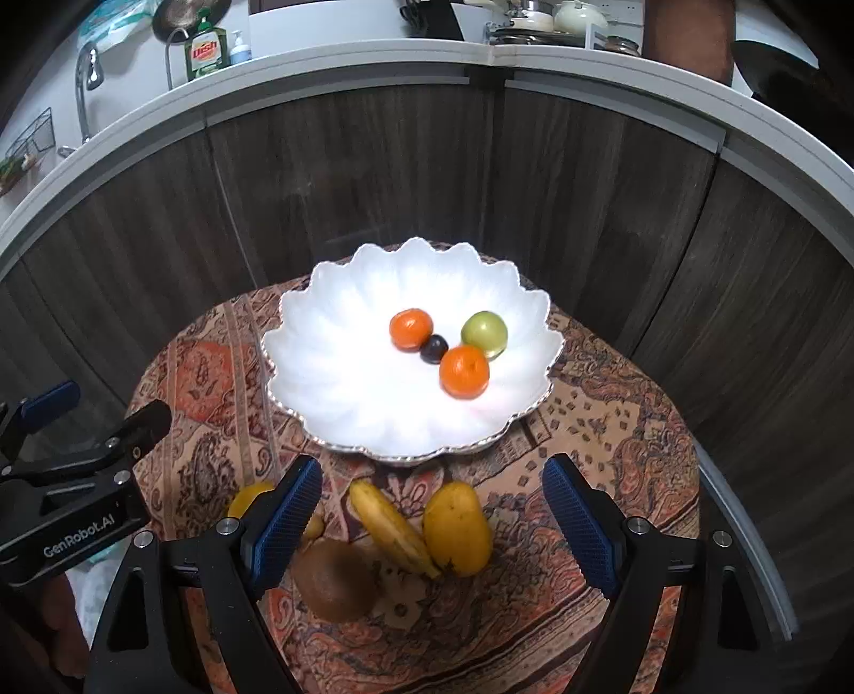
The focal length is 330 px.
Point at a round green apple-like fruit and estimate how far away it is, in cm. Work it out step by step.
Position in the image: (483, 332)
Endpoints: (467, 320), (507, 346)
Apparent span = sqrt((507 - 467)^2 + (346 - 320)^2) = 48 px
Physical span ≈ 4.8 cm
Distance = focal length * physical span / apparent span = 330 * 4.8 / 48 = 33.0 cm
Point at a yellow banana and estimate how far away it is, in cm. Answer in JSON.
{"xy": [392, 528], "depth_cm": 22.2}
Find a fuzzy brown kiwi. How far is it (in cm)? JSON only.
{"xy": [336, 580], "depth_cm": 17.9}
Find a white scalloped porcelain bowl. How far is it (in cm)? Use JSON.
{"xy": [342, 368], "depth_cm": 34.0}
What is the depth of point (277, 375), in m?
0.272
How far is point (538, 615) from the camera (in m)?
0.192
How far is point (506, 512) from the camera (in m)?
0.252
